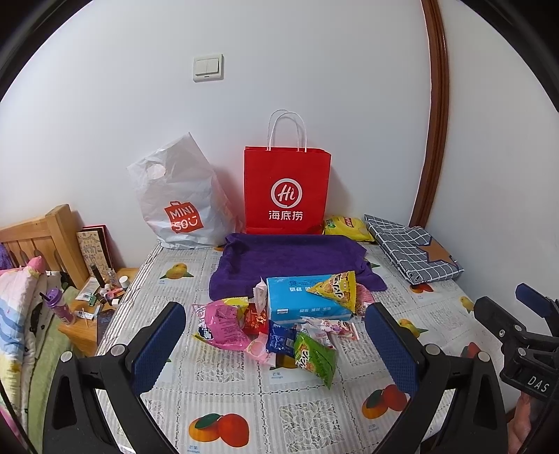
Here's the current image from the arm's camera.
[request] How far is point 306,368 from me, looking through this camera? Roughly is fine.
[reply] 27 cm
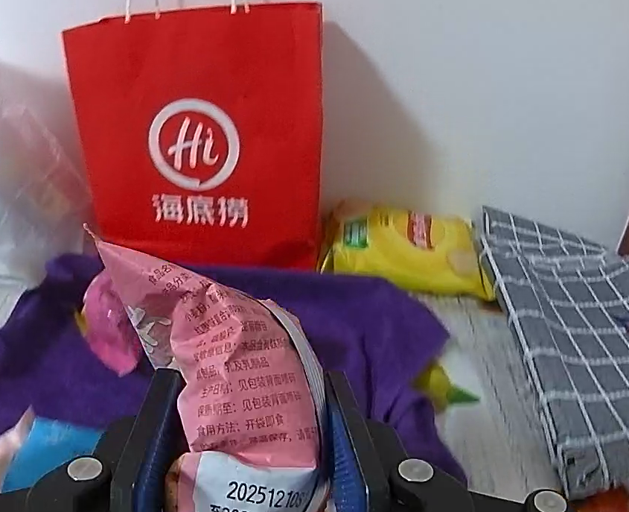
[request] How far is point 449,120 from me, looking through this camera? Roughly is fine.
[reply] 48 cm
